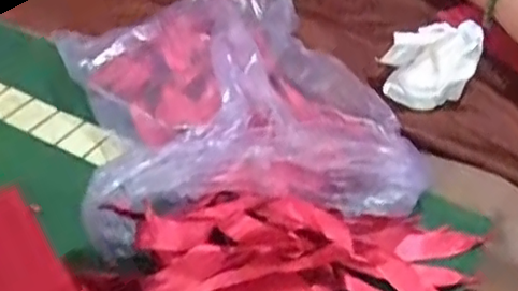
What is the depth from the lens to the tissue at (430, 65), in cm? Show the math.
Opposite edges: (378, 61), (479, 61)
Physical span across the view ≈ 10.6 cm
Span in pixels = 479 − 378 = 101 px
Focal length ≈ 700 px
Distance = focal length × physical span / span in pixels = 700 × 10.6 / 101 = 73.5 cm
